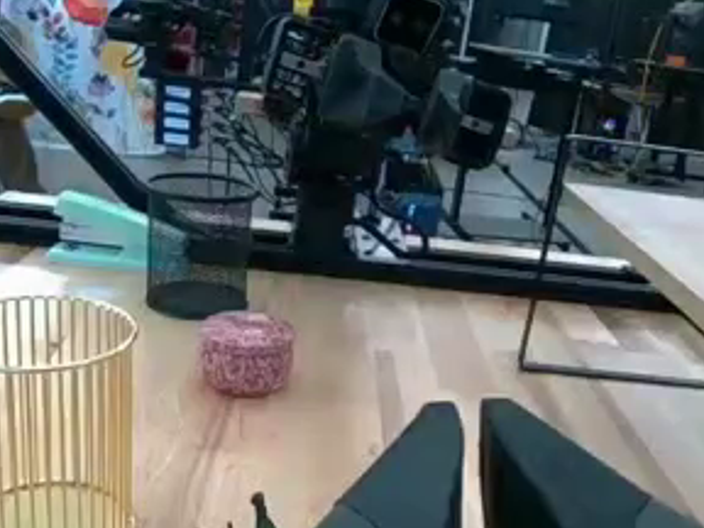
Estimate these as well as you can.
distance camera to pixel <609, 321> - 739mm.
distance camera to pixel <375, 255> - 774mm.
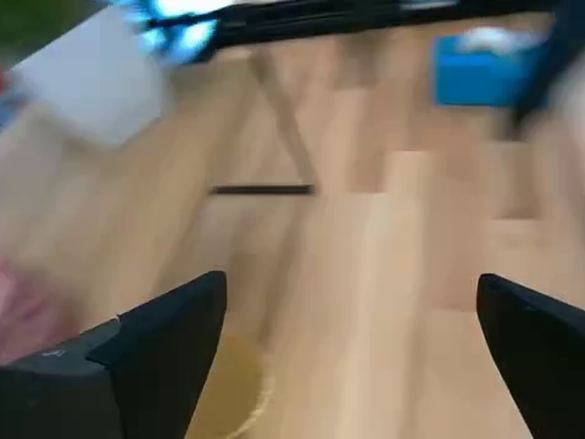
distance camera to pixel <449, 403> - 252mm.
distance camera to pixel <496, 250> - 303mm.
